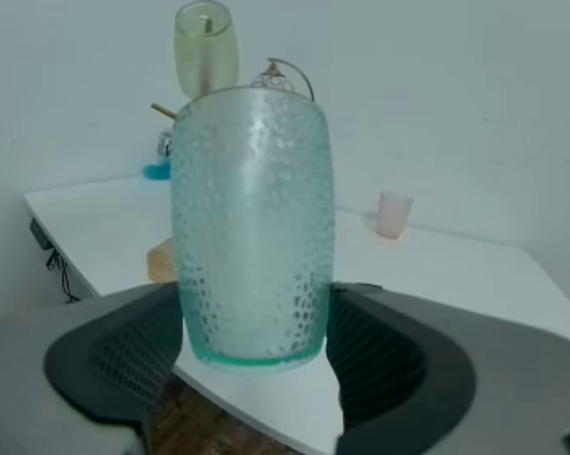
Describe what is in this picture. A gripper with black fingers holds a textured, greenish translucent cup in front of a white table, where a pink cup and a few other items sit near a pale wall.
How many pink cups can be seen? There is one pink cup.
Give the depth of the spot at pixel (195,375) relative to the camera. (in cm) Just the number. 22.2
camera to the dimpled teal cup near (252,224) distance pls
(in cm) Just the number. 8.0
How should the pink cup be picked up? Close the fingers gently around its sides and keep it upright as you lift it.
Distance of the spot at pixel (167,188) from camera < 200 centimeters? yes
